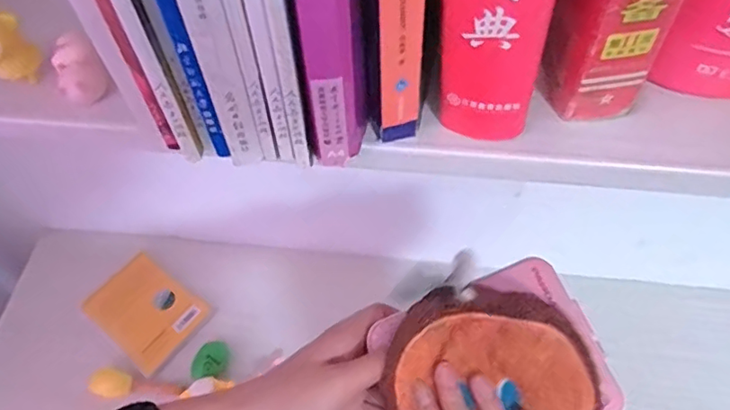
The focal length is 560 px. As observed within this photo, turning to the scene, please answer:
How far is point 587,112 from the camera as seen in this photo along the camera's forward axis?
0.264 m

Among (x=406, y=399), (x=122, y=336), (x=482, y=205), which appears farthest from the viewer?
(x=122, y=336)

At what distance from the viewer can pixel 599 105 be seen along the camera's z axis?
26.1cm

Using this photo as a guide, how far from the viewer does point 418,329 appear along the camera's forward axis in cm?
34.3

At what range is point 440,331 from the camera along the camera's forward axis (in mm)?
352

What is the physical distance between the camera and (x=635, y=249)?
69.7 cm

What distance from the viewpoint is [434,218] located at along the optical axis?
68.3 centimetres

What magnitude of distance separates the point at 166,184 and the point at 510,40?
591mm

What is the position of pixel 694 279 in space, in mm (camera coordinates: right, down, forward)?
(417, 94, 712)

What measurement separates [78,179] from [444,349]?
57.2cm

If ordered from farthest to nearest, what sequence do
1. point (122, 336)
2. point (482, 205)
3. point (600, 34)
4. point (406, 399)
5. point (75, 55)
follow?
point (122, 336) > point (482, 205) > point (406, 399) > point (75, 55) > point (600, 34)

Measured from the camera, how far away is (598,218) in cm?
67.3

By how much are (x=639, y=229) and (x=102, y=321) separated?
691mm

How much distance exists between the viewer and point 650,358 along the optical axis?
0.695 meters

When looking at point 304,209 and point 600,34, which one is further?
point 304,209

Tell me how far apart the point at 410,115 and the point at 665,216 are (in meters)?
0.533

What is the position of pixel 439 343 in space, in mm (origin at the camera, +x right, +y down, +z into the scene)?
(46, 86, 350)

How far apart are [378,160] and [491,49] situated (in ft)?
0.255

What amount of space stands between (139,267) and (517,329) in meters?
0.591

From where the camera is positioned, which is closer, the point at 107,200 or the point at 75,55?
the point at 75,55

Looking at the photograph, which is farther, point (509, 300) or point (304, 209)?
point (304, 209)

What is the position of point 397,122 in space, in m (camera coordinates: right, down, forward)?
(0.015, -0.037, 0.255)

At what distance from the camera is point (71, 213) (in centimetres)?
77.4
